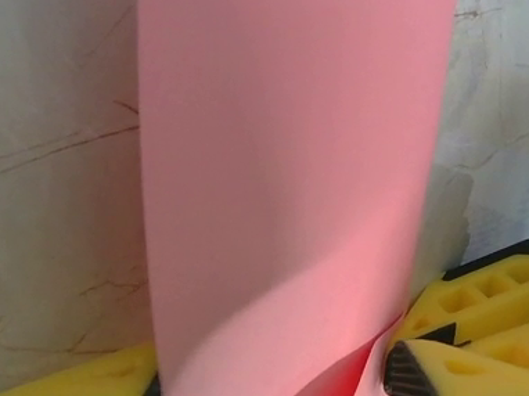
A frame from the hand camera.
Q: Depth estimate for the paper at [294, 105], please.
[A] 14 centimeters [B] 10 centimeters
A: B
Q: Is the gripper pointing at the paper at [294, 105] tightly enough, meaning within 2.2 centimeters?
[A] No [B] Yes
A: A
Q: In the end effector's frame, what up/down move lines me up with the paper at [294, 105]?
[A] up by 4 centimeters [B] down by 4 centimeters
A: A
